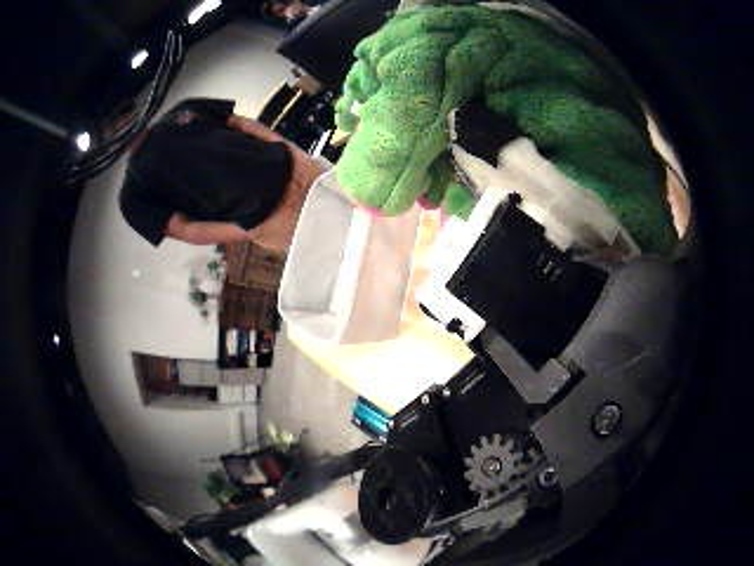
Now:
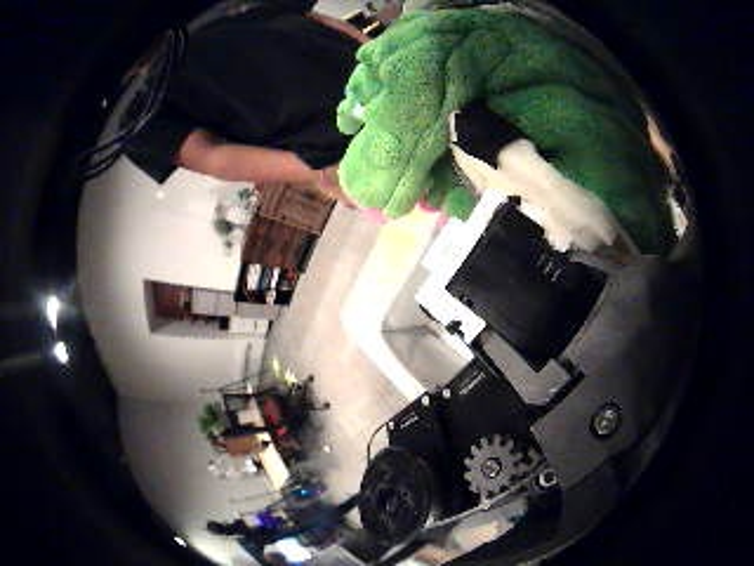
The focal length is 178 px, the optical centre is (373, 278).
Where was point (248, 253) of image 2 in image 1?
[224, 320]
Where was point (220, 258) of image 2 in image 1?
[199, 327]
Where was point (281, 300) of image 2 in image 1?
[263, 363]
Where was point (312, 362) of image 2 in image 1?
[303, 416]
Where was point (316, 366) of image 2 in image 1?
[308, 420]
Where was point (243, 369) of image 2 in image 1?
[240, 438]
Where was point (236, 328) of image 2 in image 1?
[226, 398]
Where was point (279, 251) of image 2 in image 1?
[252, 314]
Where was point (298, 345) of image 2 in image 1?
[287, 403]
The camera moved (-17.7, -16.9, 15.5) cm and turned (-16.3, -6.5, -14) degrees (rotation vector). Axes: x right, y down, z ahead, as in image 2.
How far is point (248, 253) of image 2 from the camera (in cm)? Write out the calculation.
In image 1: (224, 320)
Lens distortion: too large to triangulate
Depth by eye ~ 184.8 cm
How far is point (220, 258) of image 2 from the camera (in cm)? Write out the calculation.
In image 1: (199, 327)
Lens distortion: too large to triangulate
Depth by eye ~ 186.8 cm
